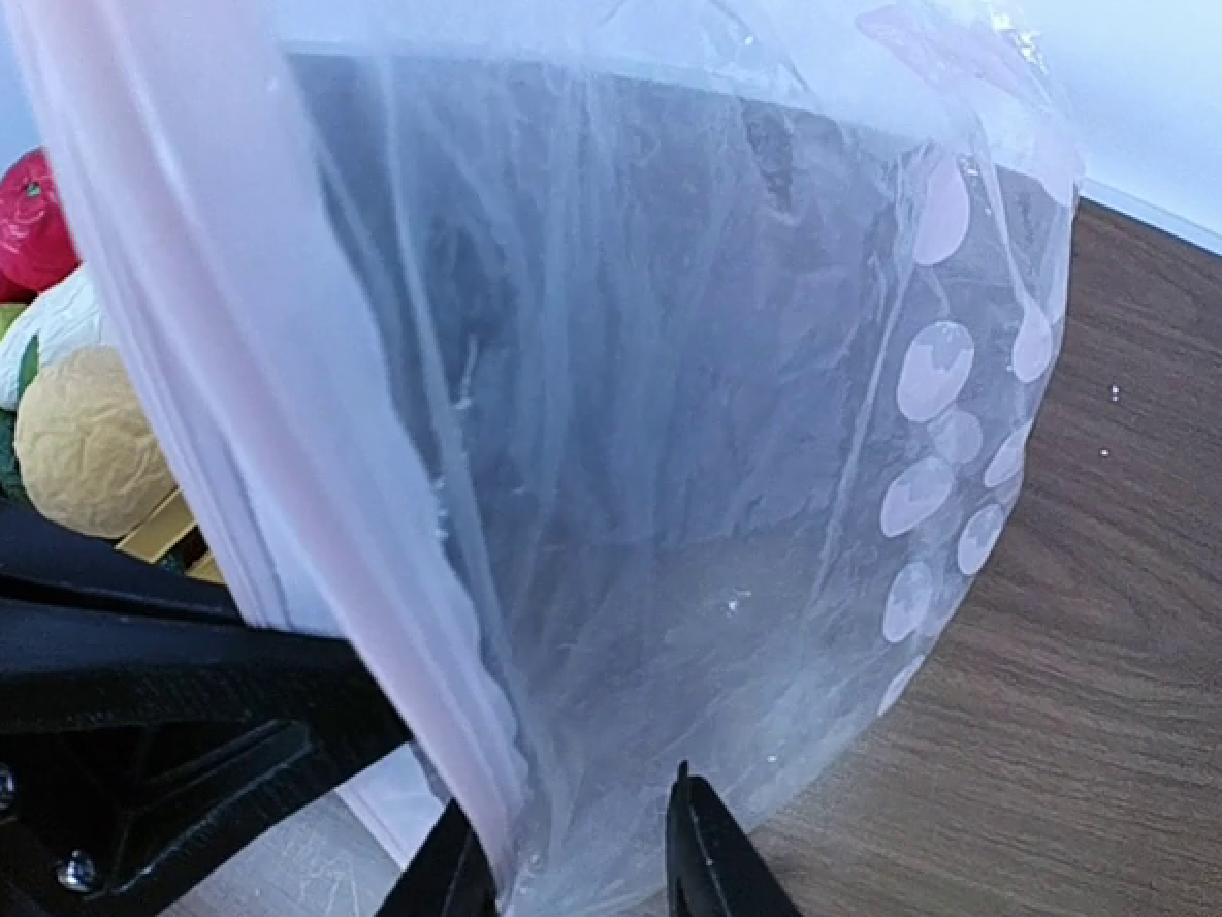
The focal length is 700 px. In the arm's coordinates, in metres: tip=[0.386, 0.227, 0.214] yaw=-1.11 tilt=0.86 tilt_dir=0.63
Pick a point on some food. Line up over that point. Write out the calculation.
Food: at (95, 473)
Going straight down, the gripper lands at: (679, 762)
Gap right in the picture ≈ -0.181 m
Gap up in the picture ≈ 0.088 m
Picture right, in the arm's axes = (cos(yaw), sin(yaw)) = (cos(-1.11), sin(-1.11)) = (0.445, -0.896)
Picture up, in the arm's axes = (-sin(yaw), cos(yaw)) = (0.896, 0.445)
Move = gap right × picture right + gap up × picture up = -0.181 × (0.445, -0.896) + 0.088 × (0.896, 0.445) = (-0.002, 0.201) m
Target = tip + move = (0.386, 0.227) + (-0.002, 0.201) = (0.384, 0.428) m
Length of the move = √((-0.002)² + 0.201²) = 0.201 m
Already lined up (within 0.02 m)? 0.201 ≥ 0.02, so no
